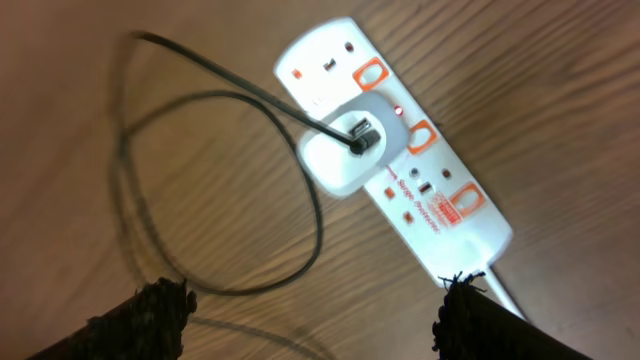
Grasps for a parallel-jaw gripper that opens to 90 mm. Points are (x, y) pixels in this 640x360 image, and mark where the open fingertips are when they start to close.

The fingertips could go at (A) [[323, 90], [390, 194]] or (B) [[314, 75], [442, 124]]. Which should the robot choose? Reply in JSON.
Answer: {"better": "A", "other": "slips"}

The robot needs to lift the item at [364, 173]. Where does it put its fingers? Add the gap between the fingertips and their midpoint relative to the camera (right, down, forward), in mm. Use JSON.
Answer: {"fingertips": [[322, 98], [386, 188]], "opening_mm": 73, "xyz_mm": [25, -23, 215]}

